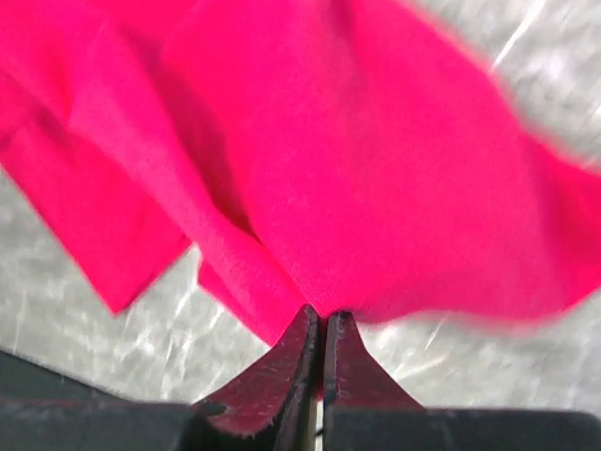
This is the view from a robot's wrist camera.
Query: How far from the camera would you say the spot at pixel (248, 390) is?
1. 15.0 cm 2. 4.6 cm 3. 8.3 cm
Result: 3.
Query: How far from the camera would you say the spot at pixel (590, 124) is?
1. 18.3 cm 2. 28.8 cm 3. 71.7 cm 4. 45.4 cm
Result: 2.
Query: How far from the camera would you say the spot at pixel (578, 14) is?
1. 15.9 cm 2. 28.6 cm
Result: 2.
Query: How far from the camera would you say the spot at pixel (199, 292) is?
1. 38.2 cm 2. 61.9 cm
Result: 1.
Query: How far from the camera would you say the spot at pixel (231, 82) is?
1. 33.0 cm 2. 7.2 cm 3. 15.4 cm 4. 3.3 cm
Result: 1.
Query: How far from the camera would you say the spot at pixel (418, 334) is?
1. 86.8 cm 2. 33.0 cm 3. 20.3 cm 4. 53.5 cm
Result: 2.
